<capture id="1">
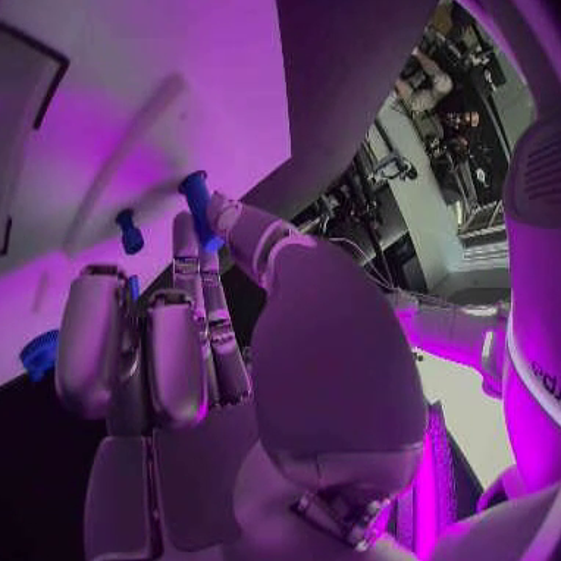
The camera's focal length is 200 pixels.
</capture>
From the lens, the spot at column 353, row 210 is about 58.5 cm away.
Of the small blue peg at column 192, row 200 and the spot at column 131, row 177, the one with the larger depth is the small blue peg at column 192, row 200.
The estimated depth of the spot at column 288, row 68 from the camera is 9.7 cm.
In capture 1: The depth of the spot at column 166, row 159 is 9.2 cm.
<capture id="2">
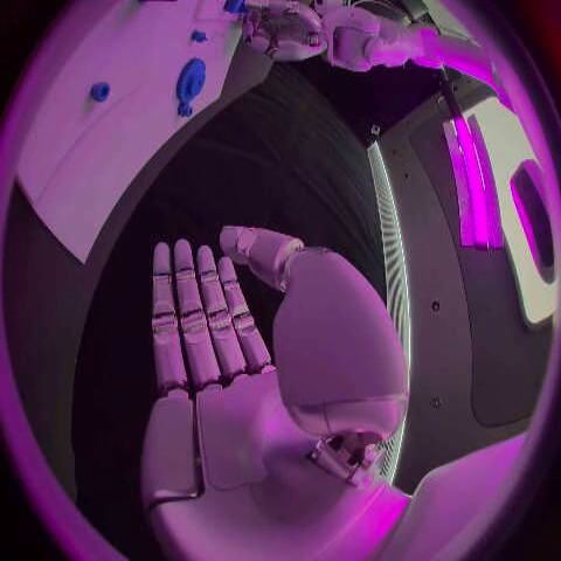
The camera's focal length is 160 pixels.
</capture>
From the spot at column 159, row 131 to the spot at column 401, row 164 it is 265.1 cm.
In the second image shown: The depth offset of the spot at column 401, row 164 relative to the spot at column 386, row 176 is -25.1 cm.
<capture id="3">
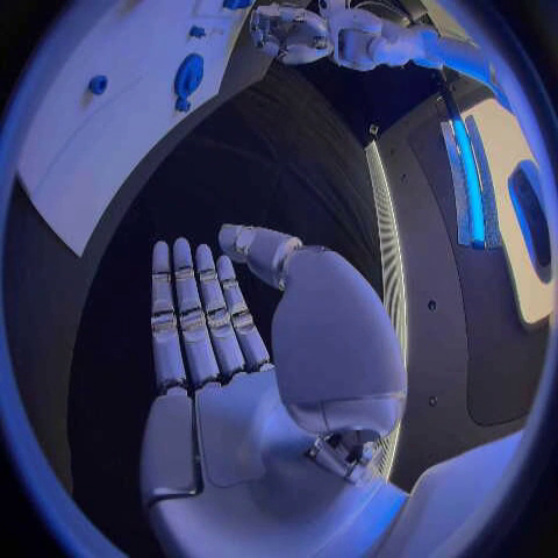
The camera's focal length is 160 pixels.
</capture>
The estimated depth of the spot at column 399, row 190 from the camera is 155.0 cm.
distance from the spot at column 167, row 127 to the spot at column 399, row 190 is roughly 239.9 cm
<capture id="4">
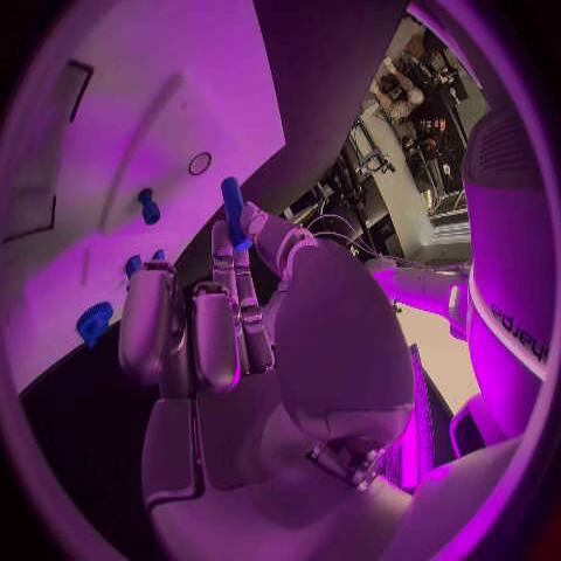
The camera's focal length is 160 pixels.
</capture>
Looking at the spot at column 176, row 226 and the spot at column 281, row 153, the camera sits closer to the spot at column 176, row 226.
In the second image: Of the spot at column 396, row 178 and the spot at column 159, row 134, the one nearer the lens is the spot at column 159, row 134.
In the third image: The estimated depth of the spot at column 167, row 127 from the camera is 17.7 cm.
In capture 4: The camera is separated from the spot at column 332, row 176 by 55.2 cm.
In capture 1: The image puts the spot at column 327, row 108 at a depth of 16.7 cm.
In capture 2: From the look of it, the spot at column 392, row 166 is 172.1 cm from the camera.
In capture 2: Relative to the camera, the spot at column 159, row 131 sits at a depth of 15.6 cm.
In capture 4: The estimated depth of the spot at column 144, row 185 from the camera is 8.3 cm.
